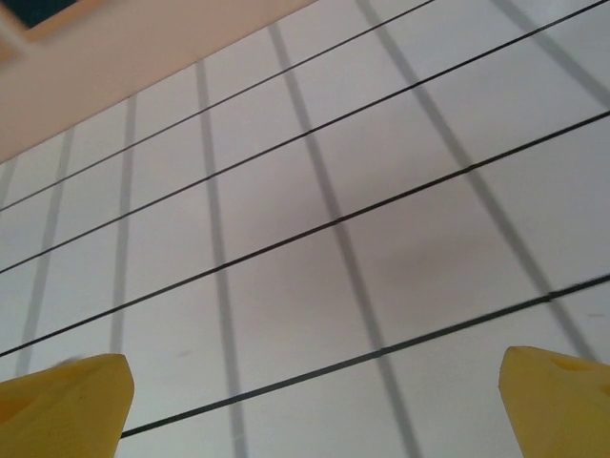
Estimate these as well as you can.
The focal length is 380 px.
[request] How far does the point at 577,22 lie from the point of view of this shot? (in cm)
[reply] 29.2 centimeters, roughly.
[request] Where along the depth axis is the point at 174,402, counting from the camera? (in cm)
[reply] Close to 25.9 centimeters.
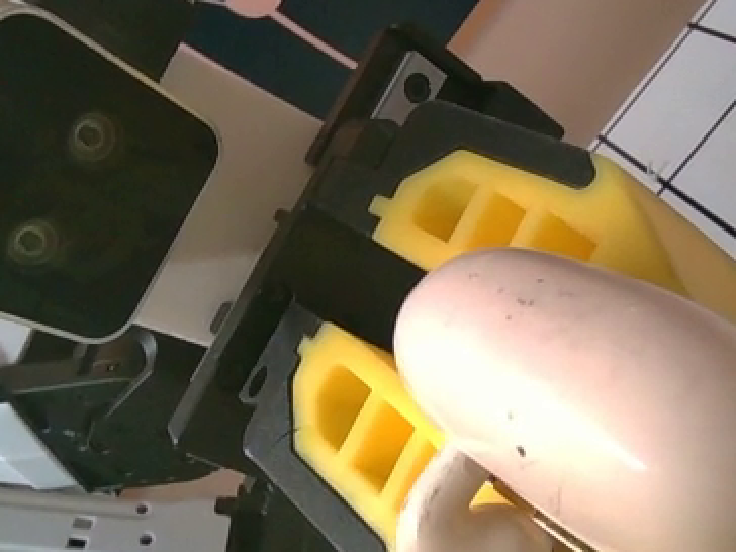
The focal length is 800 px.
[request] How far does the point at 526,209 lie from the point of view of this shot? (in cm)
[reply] 11.8 centimeters, roughly.
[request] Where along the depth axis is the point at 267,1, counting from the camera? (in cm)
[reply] Close to 59.4 centimeters.
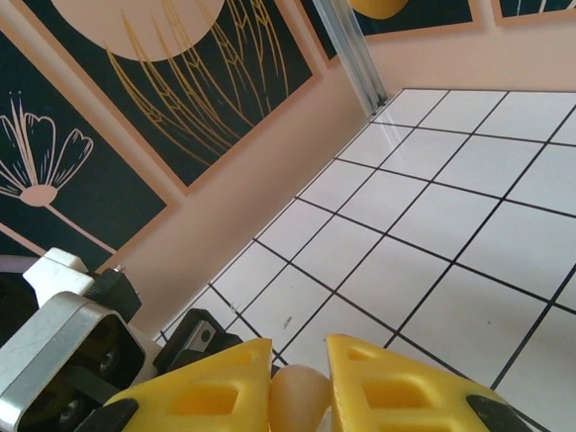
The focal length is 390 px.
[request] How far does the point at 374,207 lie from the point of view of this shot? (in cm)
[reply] 54.7 centimeters, roughly.
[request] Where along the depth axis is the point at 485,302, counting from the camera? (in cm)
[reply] Close to 37.4 centimeters.
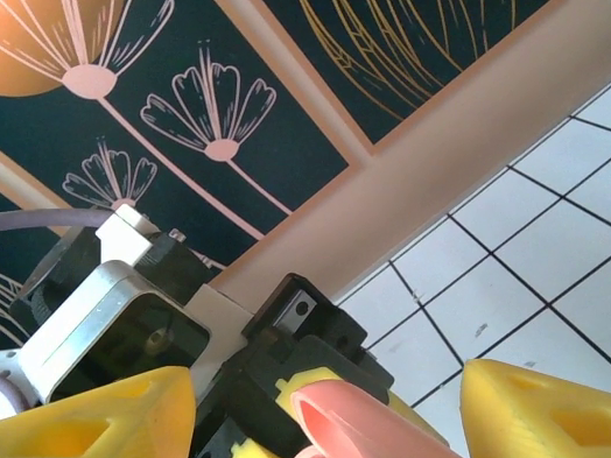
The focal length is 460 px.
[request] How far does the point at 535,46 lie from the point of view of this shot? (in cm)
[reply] 61.7 centimeters, roughly.
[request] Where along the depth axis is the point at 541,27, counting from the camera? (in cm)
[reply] Close to 60.7 centimeters.
